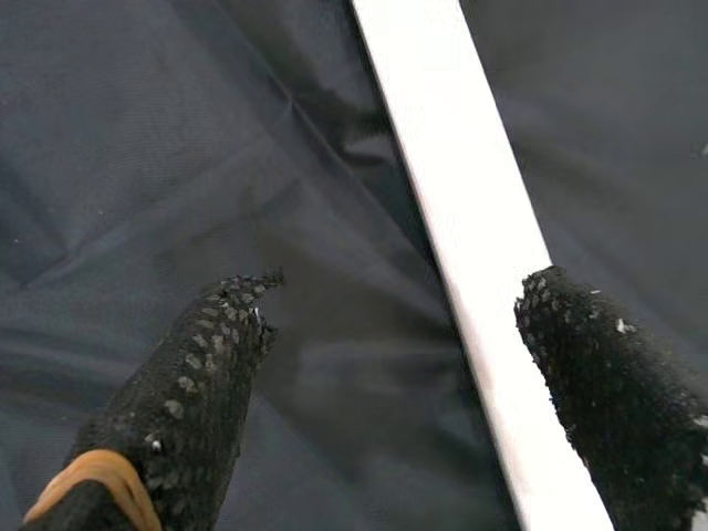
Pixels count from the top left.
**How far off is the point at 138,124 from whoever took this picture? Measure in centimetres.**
16.3 cm.

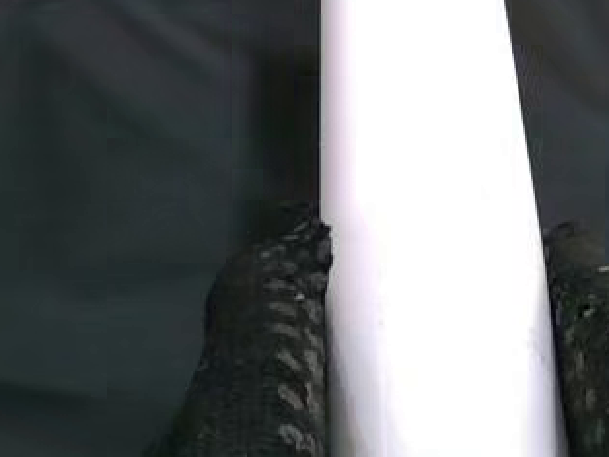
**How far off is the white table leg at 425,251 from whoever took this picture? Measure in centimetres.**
8.8 cm.

